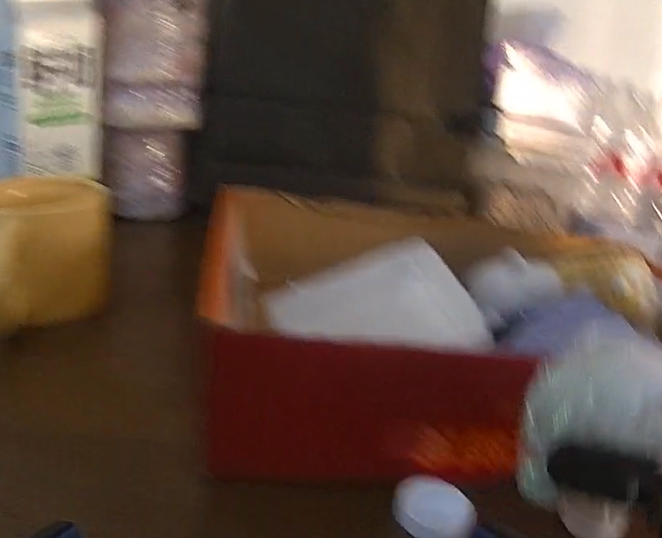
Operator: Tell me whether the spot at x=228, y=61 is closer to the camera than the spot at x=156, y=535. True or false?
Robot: false
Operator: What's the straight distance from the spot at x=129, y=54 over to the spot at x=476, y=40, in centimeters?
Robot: Measured in 3D, the distance from the spot at x=129, y=54 to the spot at x=476, y=40 is 32.0 cm.
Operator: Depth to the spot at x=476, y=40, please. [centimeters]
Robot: As far as I can tell, the spot at x=476, y=40 is 54.1 cm from the camera.
